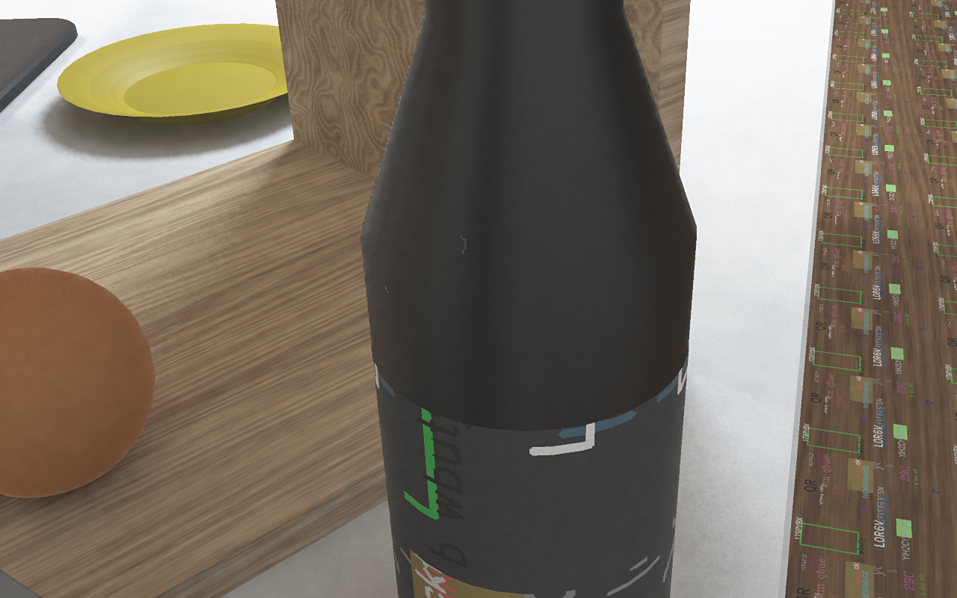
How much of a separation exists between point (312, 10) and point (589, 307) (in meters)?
0.359

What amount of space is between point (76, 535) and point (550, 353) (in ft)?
0.643

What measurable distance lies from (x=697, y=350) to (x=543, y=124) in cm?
25.2

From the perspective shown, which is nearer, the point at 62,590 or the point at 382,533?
the point at 62,590

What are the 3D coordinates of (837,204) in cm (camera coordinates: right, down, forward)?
(59.2, -15.6, 180.8)

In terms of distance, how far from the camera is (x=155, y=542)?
310mm

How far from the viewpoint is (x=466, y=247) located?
0.171 metres

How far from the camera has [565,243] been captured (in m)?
0.169

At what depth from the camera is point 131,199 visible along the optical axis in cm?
50.0

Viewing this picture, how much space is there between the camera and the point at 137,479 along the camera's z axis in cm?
33.3

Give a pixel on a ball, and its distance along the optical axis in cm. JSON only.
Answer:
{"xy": [67, 381], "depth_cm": 29.4}

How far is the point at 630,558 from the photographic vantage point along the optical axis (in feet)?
0.678

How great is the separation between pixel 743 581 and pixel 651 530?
11.2 centimetres

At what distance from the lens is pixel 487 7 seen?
0.161 metres

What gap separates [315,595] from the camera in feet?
1.011

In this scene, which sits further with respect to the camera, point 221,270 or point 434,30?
point 221,270

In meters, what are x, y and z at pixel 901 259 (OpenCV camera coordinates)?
(0.635, -0.059, 1.647)

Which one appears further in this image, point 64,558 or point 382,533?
point 382,533
